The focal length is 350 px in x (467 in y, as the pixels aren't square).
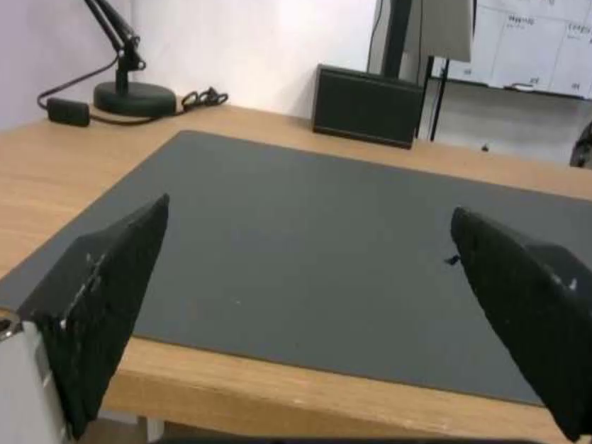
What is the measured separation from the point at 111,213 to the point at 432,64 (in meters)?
2.807

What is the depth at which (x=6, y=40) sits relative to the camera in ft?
2.452

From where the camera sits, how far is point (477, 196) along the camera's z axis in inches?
20.46

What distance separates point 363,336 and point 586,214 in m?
0.485

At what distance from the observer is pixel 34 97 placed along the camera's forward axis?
0.784 meters

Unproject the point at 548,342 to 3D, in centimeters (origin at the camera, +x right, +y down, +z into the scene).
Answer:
(6.2, 2.2, 8.6)

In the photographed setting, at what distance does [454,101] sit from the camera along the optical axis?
2922 mm

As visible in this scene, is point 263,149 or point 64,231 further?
point 263,149

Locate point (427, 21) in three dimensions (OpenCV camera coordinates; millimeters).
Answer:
(681, -780, 1787)

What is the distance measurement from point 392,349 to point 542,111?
11.312 feet

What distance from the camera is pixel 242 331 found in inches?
9.07

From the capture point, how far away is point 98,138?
477mm

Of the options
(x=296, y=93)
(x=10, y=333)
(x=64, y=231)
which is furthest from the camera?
(x=296, y=93)

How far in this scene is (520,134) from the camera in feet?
9.881

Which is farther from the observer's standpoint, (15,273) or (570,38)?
(570,38)

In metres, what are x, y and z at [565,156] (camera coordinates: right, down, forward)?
(2.322, -0.428, 3.031)

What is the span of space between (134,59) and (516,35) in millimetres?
2945

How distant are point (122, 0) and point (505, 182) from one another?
2.654 ft

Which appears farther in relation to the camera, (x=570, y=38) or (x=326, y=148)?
(x=570, y=38)

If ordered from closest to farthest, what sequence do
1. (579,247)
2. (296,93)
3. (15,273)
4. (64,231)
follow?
(15,273) → (64,231) → (579,247) → (296,93)

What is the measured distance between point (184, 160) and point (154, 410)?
30.2 centimetres

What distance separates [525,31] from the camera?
2637 millimetres

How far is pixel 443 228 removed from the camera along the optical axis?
40.8cm
